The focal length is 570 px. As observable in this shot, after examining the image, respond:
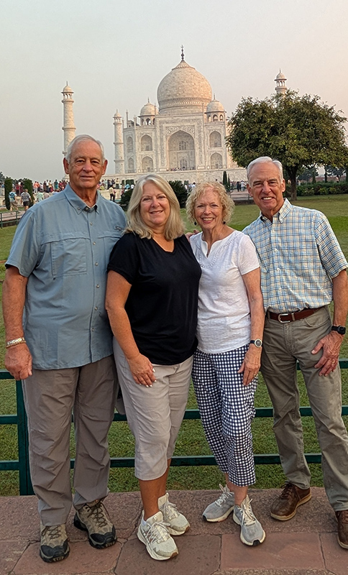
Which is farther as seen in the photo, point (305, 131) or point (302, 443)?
point (305, 131)

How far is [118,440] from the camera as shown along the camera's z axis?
3852 mm

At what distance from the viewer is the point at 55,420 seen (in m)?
2.40

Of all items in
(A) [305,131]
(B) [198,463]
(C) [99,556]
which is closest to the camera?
(C) [99,556]

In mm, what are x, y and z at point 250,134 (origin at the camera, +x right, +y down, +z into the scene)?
(3213, -6441, 23969)

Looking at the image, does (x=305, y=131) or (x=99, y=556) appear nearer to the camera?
(x=99, y=556)

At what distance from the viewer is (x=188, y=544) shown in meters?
2.39

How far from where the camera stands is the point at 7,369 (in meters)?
2.34

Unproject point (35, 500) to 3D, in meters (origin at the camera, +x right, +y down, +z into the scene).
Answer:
(-0.67, 1.04, 2.78)

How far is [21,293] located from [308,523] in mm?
1581

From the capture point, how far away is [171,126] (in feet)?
180

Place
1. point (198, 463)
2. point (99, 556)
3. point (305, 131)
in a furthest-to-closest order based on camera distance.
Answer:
1. point (305, 131)
2. point (198, 463)
3. point (99, 556)

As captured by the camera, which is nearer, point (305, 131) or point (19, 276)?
point (19, 276)

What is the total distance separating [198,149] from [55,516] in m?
53.7

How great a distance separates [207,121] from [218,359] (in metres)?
55.4

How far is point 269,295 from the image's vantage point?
2.49 meters

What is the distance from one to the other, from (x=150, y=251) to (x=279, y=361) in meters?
0.77

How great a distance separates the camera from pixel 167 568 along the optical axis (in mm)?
2234

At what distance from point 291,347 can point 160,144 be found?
54.1 m

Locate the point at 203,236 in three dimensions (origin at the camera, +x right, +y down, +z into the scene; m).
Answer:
(0.13, -0.23, 2.55)

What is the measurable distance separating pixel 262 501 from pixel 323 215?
135 cm

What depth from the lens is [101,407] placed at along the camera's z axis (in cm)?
250

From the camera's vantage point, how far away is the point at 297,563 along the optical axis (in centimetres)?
221
